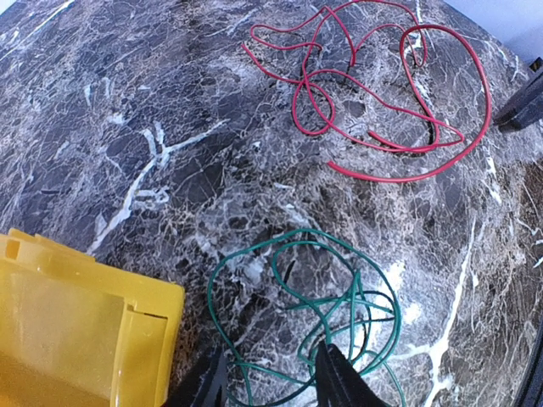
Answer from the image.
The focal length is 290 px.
How far would the fingers have to move in a straight line to touch the yellow bin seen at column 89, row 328? Reply in plain English.
4.4 inches from the fingertips.
